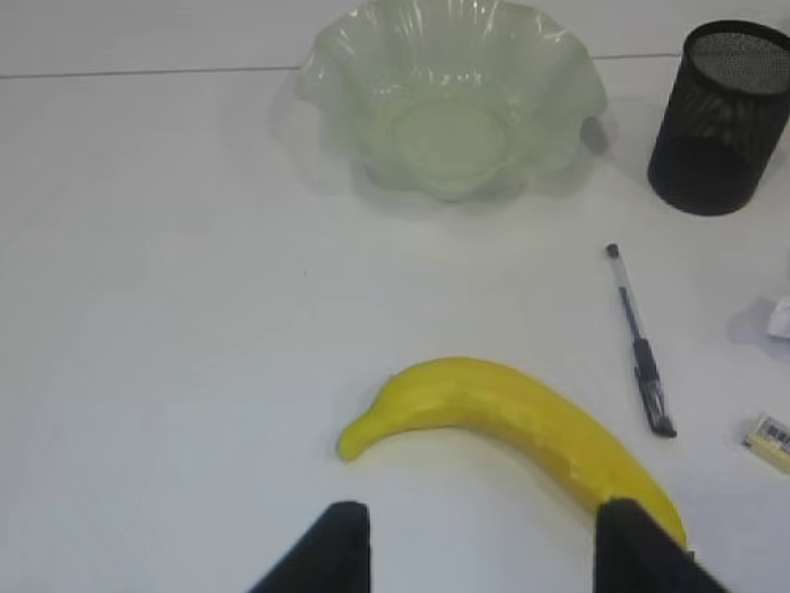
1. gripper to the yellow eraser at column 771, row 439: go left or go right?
Right
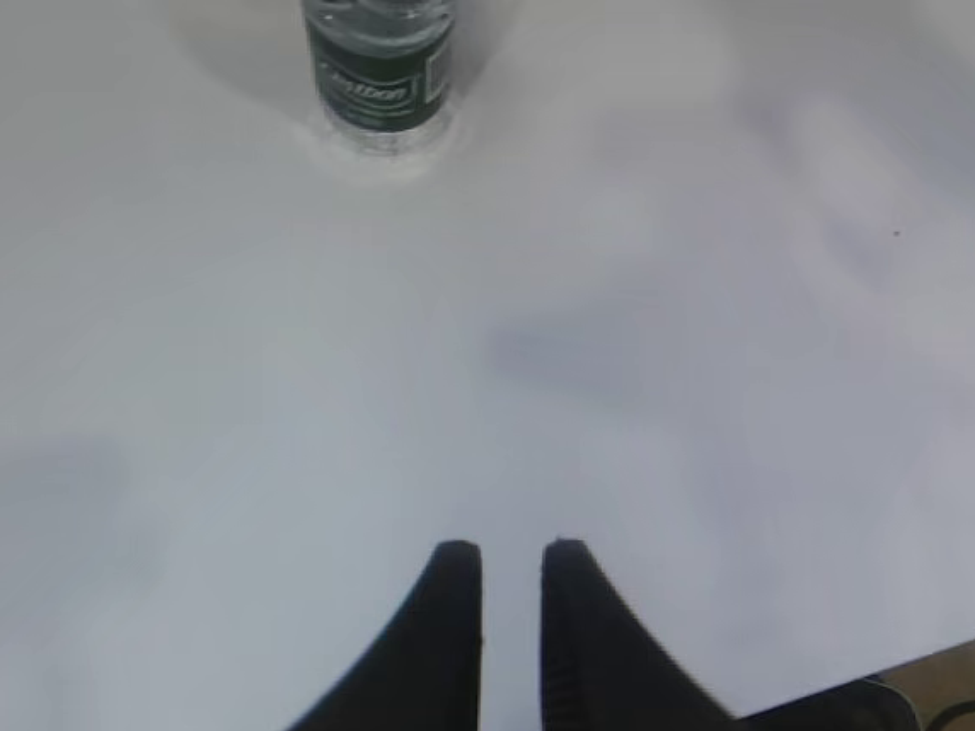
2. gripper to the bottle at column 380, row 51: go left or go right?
Left
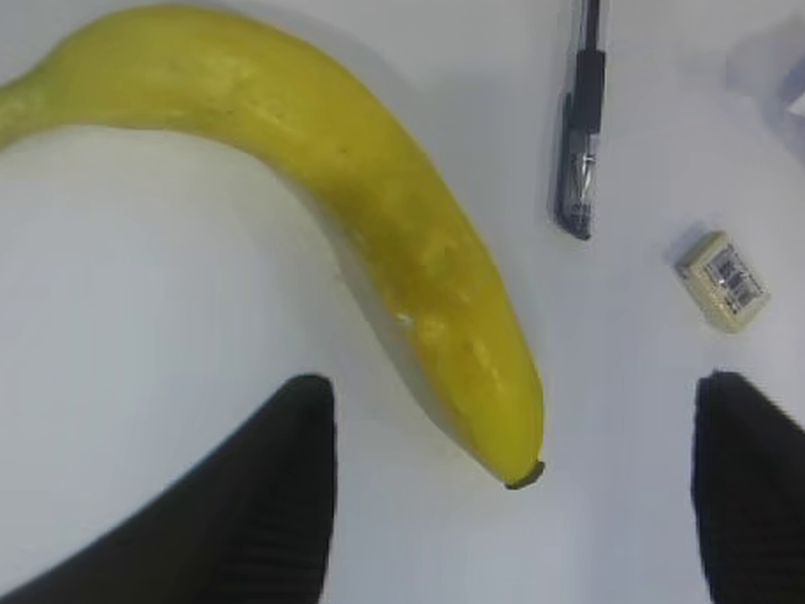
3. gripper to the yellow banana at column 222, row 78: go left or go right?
Left
